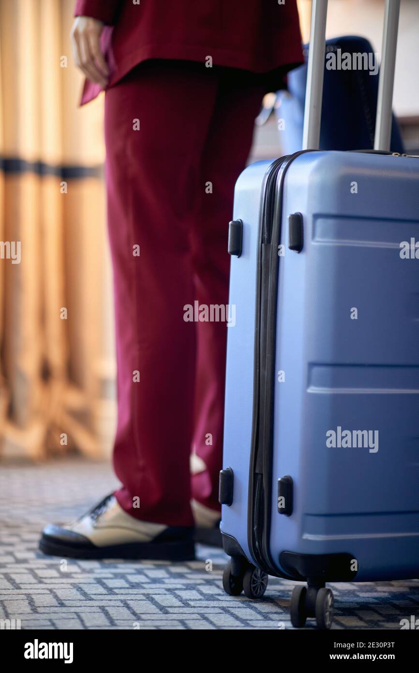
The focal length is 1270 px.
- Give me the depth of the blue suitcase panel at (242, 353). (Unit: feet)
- Roughly 6.2 ft from the viewpoint.
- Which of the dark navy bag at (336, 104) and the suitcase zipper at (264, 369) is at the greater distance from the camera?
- Probably the dark navy bag.
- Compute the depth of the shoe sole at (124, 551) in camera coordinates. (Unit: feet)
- That's 7.1 ft.
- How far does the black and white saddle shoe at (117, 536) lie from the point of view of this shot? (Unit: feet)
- Looks like 7.0 ft.
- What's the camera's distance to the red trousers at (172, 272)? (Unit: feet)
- It's about 7.1 ft away.
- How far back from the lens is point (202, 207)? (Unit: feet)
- Approximately 7.4 ft.
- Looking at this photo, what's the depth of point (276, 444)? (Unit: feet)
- About 6.0 ft from the camera.
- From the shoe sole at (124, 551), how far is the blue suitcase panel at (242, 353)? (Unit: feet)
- About 1.5 ft apart.
